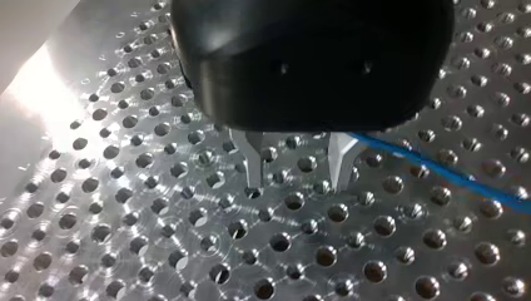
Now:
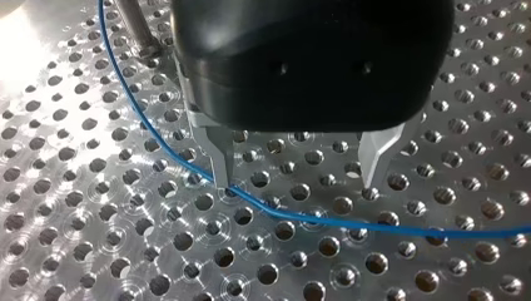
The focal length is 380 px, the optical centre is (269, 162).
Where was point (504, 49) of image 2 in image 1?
out of view
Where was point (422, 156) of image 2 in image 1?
[514, 140]
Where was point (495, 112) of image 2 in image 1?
out of view
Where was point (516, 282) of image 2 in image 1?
out of view
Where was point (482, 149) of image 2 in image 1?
out of view
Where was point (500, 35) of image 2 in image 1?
out of view
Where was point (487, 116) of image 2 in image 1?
out of view
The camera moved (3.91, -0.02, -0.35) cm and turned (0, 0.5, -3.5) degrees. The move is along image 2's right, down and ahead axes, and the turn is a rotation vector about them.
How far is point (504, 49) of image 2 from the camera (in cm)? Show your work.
In image 1: out of view, so can't triangulate
Depth ≈ 21.1 cm
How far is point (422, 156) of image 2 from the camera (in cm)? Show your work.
In image 1: (514, 140)
Lens distortion: small
Without the rotation = (514, 140) rotated by (0, -0.5, 3.5) degrees = (510, 155)
Shift in x = 510 - 422 = 88 px
Pixels from centre = 510 - 269 = 241 px
Depth = (focal length * move right - pixels from centre * move ahead) / shift = (380 * 3.91 - 241 * (-0.35)) / 88 = (1485.8 - (-84.35)) / 88 = 1570.15 / 88 = 17.8 cm
